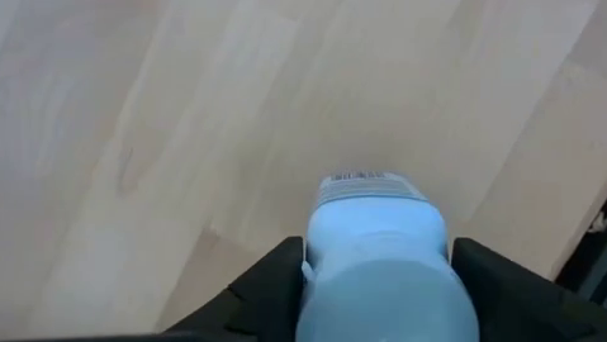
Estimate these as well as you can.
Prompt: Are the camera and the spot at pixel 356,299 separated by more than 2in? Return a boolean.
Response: true

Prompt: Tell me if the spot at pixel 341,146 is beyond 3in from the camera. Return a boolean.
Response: true

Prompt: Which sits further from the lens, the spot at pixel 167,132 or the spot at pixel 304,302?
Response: the spot at pixel 167,132

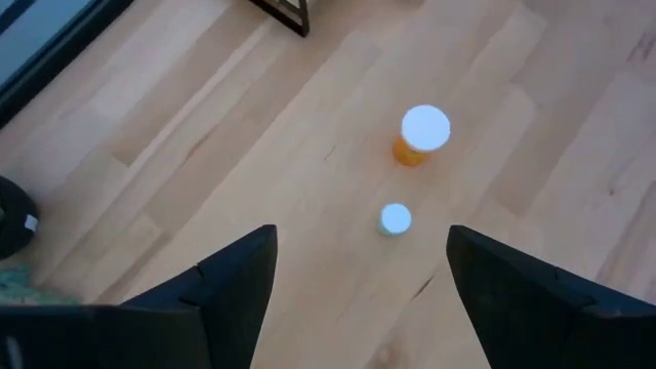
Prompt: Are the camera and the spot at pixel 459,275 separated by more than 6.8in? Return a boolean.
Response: false

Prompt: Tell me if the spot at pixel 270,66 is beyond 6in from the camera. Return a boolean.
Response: true

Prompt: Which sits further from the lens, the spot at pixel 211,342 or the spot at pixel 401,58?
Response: the spot at pixel 401,58

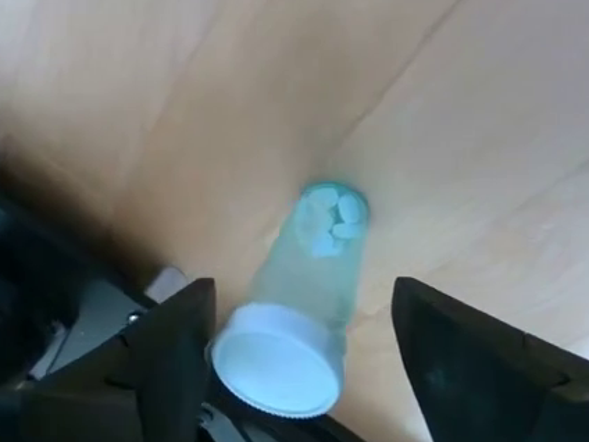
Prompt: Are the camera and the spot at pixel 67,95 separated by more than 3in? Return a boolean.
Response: true

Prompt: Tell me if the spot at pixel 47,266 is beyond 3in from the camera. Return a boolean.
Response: true

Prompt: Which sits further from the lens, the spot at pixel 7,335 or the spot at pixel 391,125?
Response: the spot at pixel 7,335

